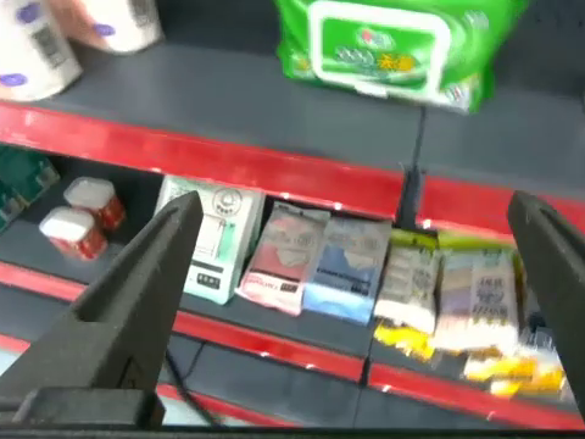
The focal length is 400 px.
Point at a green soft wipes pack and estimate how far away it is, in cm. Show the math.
Position in the image: (408, 49)
Opposite edges: (279, 56), (491, 56)
Size in the image = 491 - 279 = 212 px
True size ≈ 19.2 cm
Distance = focal length · true size / size in the image = 400 · 19.2 / 212 = 36.2 cm
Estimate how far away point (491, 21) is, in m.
0.30
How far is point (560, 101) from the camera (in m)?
0.38
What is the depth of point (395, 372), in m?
0.63
